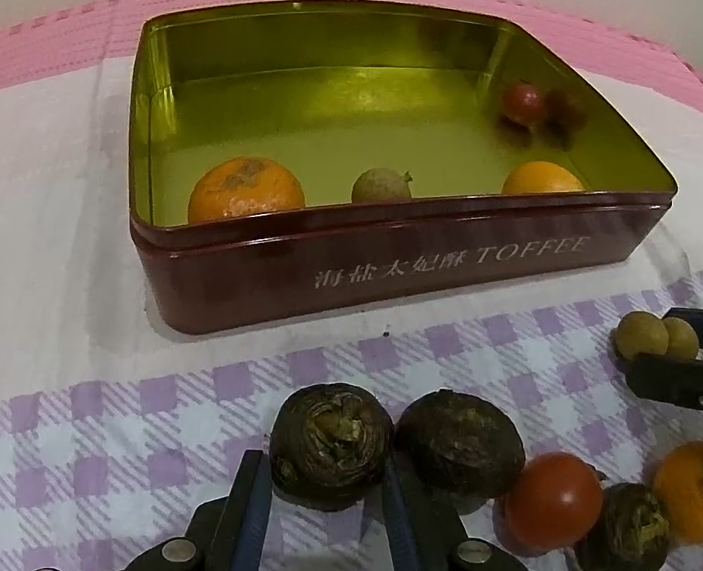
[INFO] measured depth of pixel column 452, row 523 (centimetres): 8.5
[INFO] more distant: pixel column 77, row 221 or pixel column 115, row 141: pixel column 115, row 141
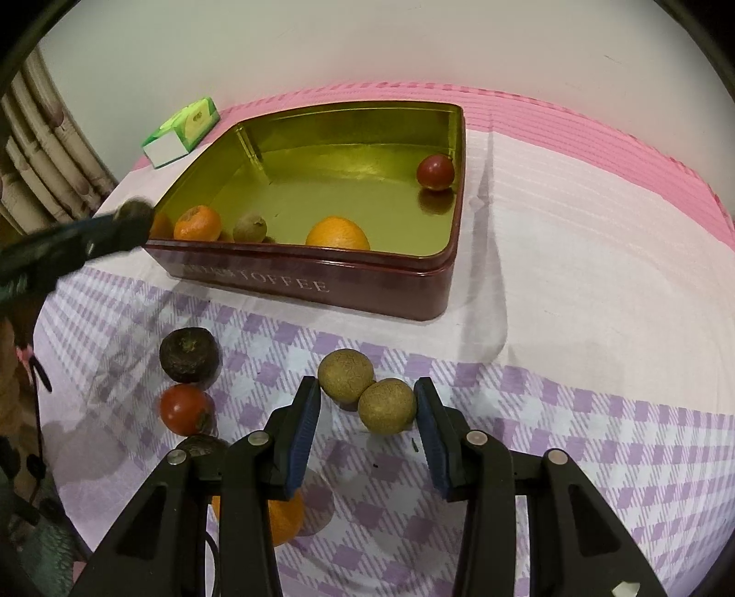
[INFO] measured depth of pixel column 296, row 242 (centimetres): 19.1
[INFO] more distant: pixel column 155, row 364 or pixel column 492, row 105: pixel column 492, row 105
